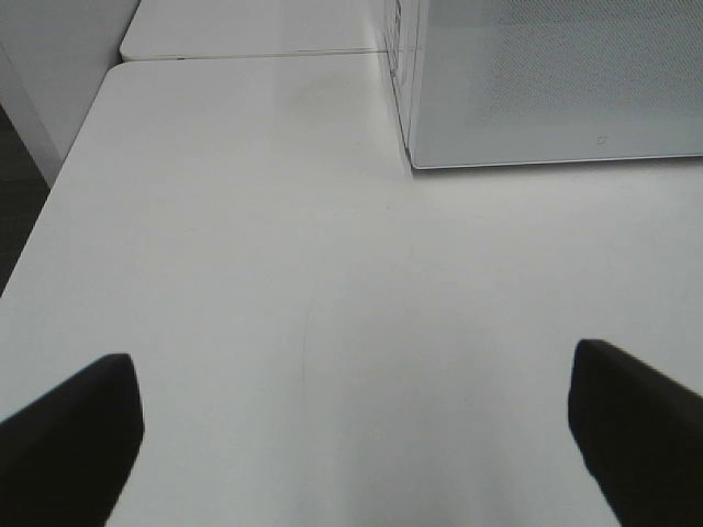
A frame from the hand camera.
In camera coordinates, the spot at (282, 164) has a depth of 21.8 inches.
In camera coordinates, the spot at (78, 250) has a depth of 18.9 inches.
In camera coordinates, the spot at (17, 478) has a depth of 3.1 inches.
